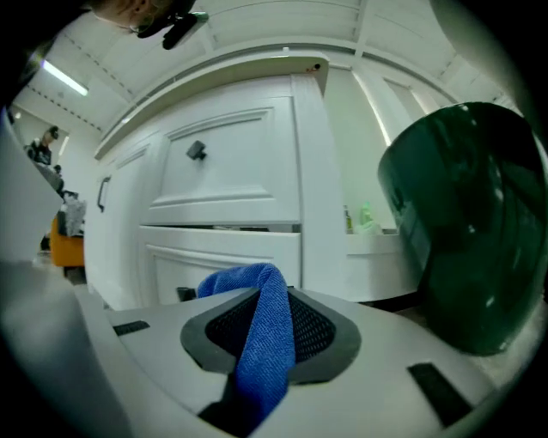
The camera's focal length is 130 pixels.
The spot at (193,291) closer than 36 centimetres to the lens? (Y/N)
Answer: Y
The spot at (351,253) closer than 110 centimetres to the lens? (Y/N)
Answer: Y
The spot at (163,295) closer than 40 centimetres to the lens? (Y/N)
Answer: Y
